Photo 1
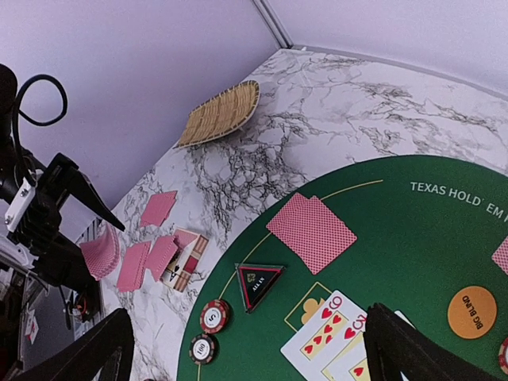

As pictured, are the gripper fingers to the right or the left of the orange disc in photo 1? Left
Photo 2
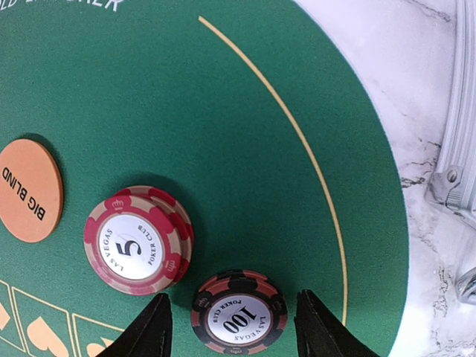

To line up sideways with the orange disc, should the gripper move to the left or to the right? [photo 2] Left
